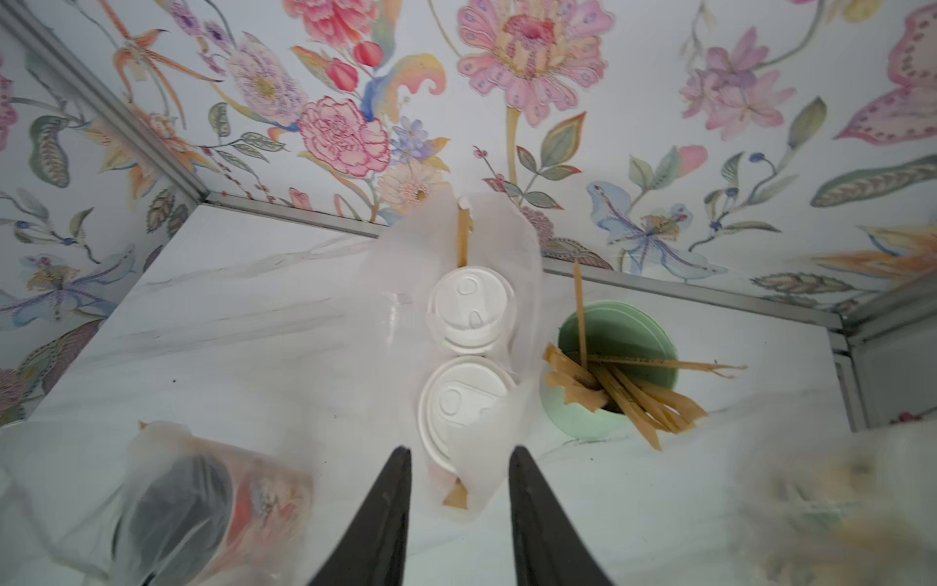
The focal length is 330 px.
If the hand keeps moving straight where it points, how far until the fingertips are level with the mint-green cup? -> Something like 221 millimeters.
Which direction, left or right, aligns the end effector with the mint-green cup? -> Going by the photo, right.
